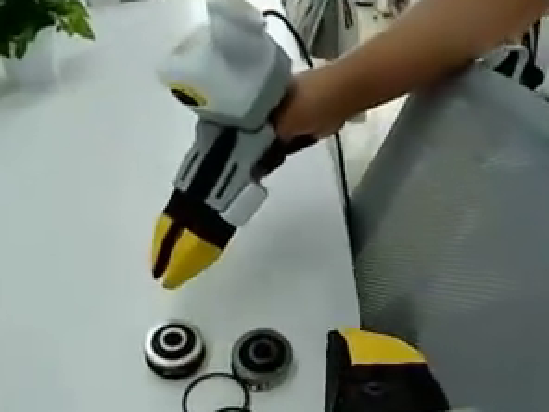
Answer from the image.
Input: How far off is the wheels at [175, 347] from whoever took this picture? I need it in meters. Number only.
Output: 0.254
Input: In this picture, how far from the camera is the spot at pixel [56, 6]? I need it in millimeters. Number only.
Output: 647
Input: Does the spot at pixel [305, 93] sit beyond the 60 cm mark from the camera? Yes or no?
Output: No
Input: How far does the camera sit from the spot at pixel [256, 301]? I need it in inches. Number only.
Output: 12.4
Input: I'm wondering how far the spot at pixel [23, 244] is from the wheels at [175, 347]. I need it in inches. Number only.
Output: 8.4
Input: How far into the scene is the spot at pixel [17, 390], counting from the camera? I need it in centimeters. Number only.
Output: 22.0
